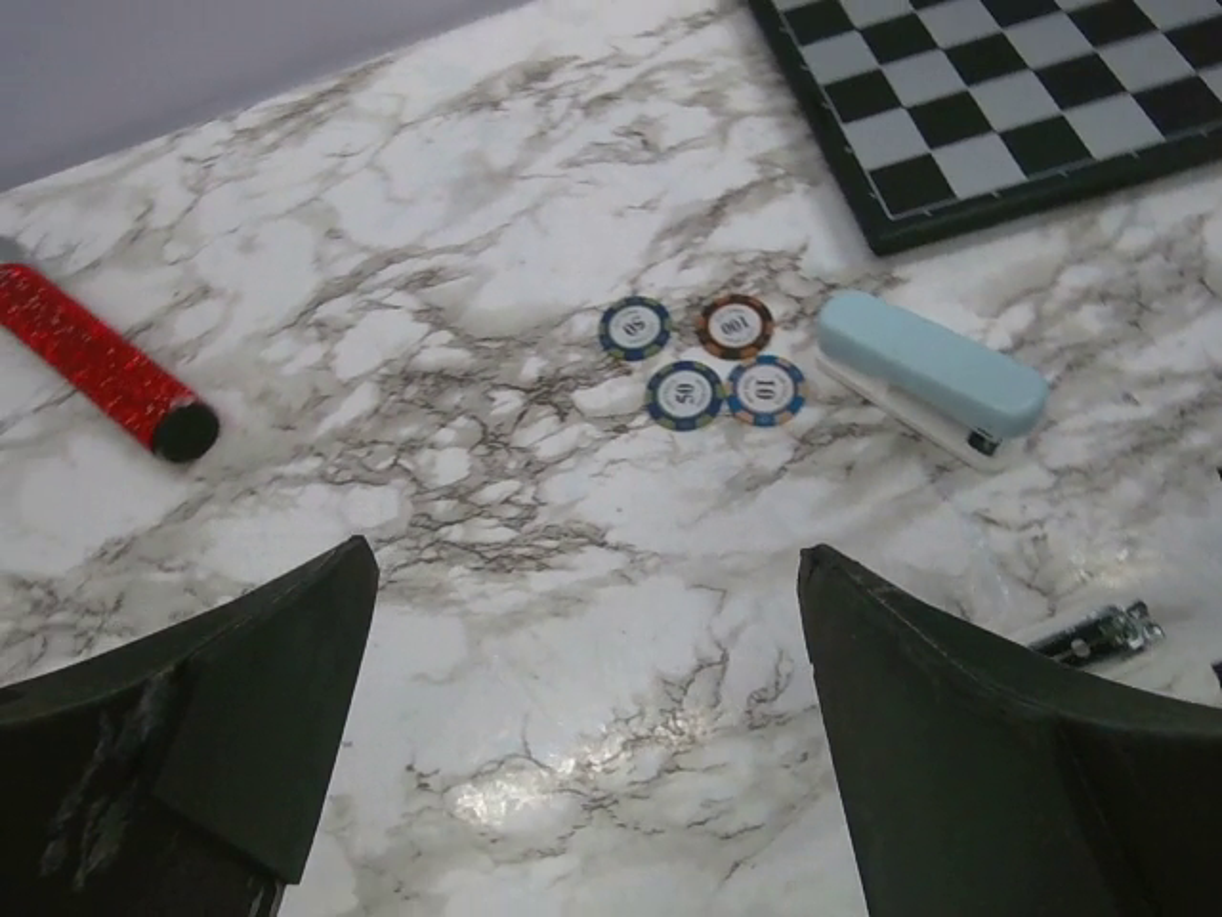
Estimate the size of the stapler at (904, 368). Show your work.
Physical size ≈ 10.0 cm
Opposite edges: (818, 325), (1030, 431)
Apparent size = √((1030 - 818)² + (431 - 325)²) = 237 px
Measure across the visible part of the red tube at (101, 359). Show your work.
Physical size ≈ 3.7 cm
Opposite edges: (78, 390), (120, 336)
Apparent size = √((120 - 78)² + (390 - 336)²) = 68 px
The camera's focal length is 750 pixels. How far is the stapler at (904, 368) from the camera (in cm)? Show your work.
Distance from the camera = focal length × physical size / apparent size = 750 × 10.0 / 237 = 31.6 cm
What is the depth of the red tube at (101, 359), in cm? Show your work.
Distance from the camera = focal length × physical size / apparent size = 750 × 3.7 / 68 = 40.8 cm
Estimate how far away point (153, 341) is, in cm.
45.9
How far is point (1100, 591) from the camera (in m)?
0.309
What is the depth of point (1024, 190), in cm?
37.5
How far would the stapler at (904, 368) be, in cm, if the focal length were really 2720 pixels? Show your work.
Distance from the camera = focal length × physical size / apparent size = 2720 × 10.0 / 237 = 114.8 cm
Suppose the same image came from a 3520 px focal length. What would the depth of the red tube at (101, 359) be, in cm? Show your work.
Distance from the camera = focal length × physical size / apparent size = 3520 × 3.7 / 68 = 191.5 cm
